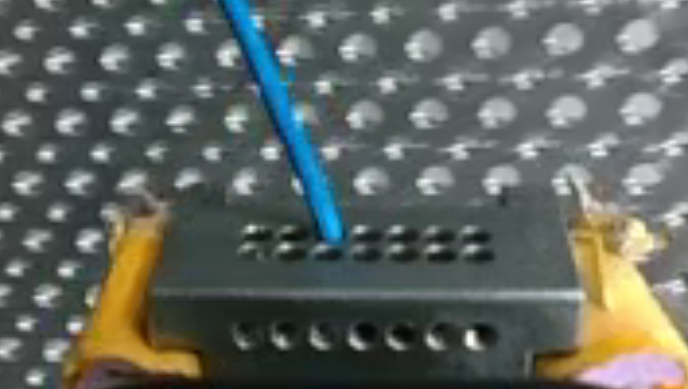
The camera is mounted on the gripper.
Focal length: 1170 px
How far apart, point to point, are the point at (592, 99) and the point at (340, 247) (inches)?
roughly 9.6 inches

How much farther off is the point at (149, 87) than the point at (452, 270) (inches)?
roughly 10.1 inches

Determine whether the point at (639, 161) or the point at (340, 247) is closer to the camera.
the point at (340, 247)

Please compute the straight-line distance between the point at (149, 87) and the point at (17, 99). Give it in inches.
roughly 1.9 inches

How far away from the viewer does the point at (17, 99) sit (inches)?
roughly 15.3 inches

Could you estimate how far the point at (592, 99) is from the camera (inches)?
roughly 13.7 inches

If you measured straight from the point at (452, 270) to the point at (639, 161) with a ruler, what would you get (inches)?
roughly 9.7 inches

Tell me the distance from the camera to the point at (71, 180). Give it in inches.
roughly 15.2 inches

